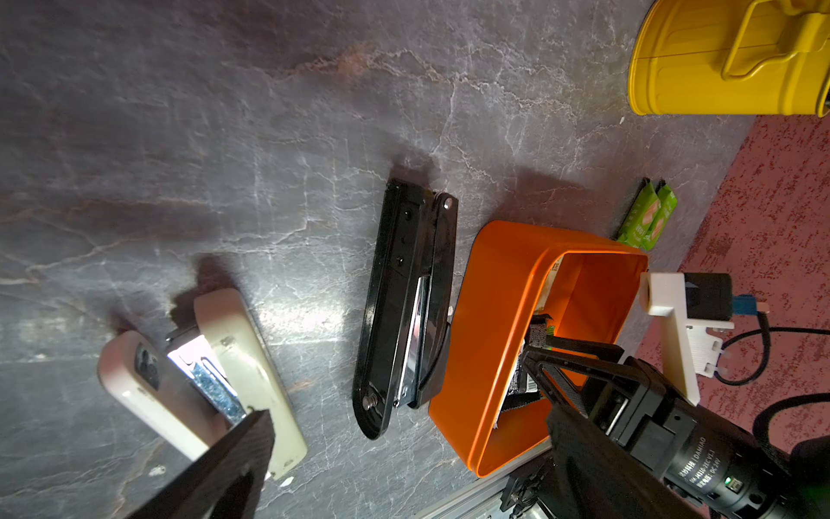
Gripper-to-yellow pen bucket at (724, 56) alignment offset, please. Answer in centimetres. Right: 22 cm; up: 11 cm
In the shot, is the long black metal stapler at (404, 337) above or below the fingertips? Above
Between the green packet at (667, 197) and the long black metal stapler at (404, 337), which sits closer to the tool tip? The long black metal stapler
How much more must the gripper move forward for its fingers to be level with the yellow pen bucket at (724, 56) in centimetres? About 18 cm
